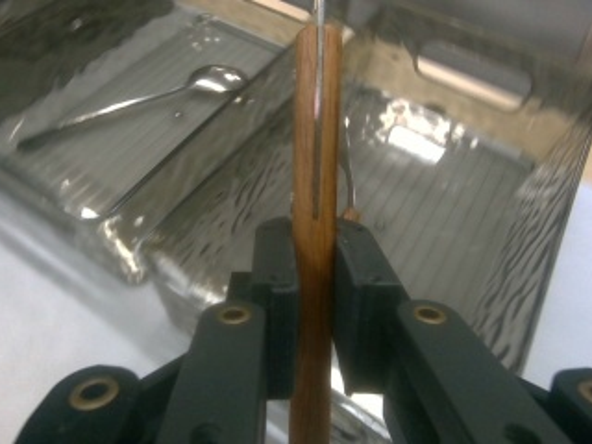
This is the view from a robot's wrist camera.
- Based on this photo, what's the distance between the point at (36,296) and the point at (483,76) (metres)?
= 0.335
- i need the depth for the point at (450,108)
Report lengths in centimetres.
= 33.3
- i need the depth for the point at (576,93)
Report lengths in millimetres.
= 277
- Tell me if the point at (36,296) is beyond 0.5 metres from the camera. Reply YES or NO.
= NO.
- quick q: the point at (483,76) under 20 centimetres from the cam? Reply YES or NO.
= NO.
